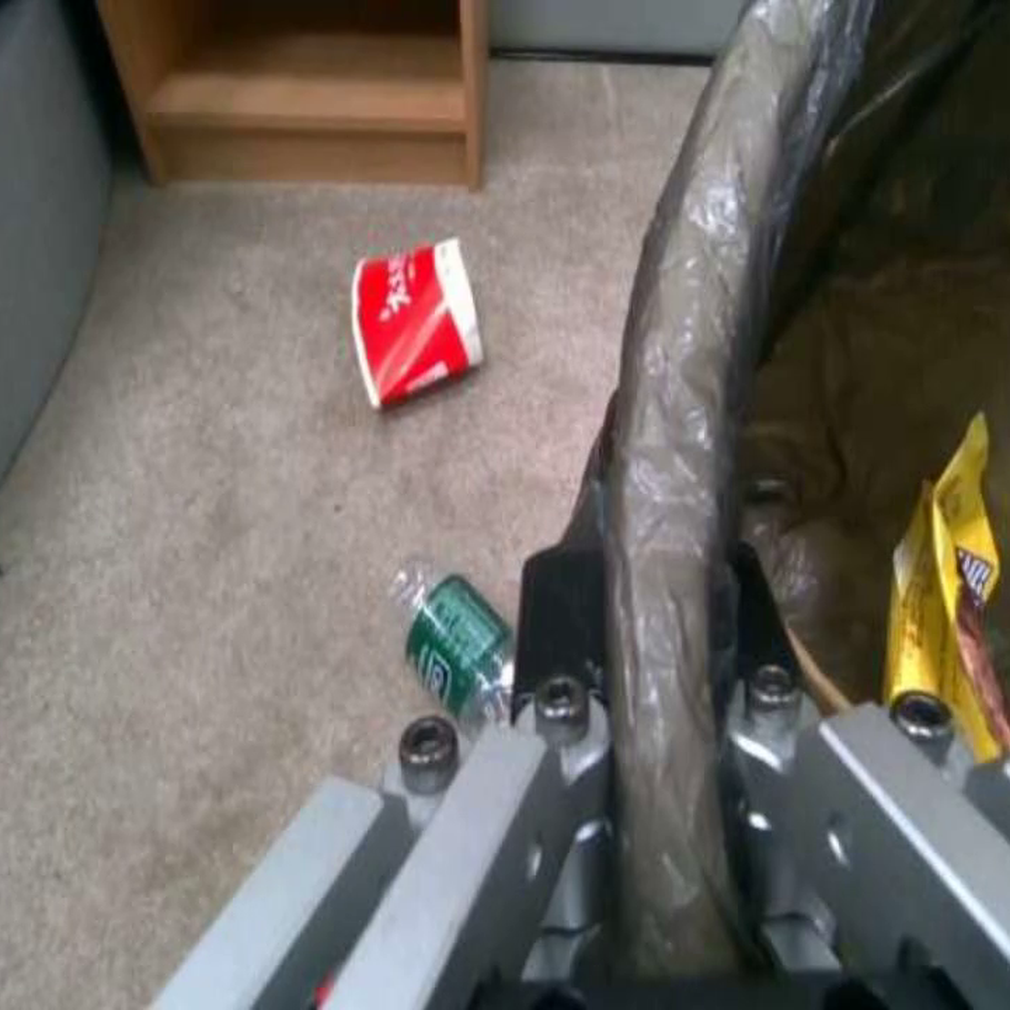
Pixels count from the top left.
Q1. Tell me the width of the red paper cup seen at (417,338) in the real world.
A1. 11.0 centimetres

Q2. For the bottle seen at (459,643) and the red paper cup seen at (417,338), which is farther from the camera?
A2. the red paper cup

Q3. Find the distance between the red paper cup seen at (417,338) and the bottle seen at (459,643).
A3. 25.3 centimetres

